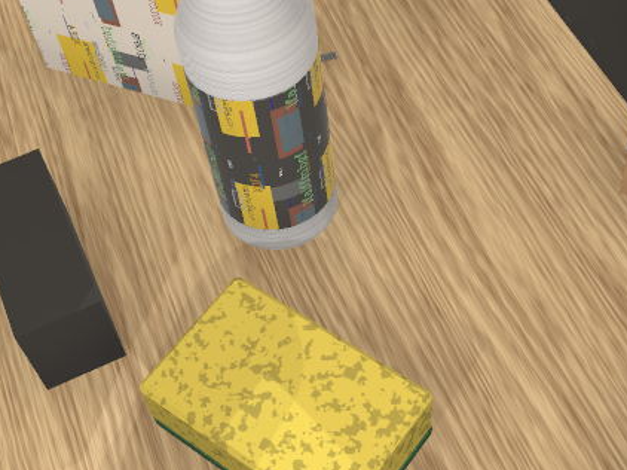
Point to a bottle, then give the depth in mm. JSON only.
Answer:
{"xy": [253, 70], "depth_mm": 382}

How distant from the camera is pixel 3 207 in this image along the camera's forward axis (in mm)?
445

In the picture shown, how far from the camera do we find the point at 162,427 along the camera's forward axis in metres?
0.427

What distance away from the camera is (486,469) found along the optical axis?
16.03 inches

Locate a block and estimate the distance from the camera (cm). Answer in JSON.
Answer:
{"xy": [42, 269], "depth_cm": 42.5}

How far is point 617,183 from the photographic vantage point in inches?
18.73

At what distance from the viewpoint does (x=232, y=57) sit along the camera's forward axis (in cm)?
37.9

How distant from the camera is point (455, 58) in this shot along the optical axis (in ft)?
1.727

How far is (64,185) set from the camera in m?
0.504

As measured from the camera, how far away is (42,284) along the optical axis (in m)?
0.421

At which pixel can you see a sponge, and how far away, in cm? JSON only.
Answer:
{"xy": [290, 411], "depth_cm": 39.4}
